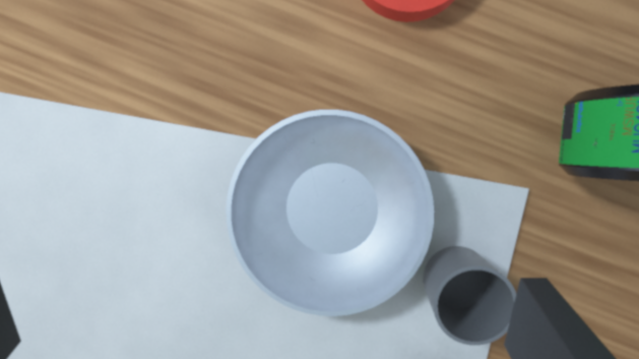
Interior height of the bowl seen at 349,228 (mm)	26
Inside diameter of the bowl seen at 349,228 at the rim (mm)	94
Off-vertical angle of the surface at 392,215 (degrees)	58
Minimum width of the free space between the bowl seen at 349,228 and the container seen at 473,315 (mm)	8
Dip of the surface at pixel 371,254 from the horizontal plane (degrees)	31
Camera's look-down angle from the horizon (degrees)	83
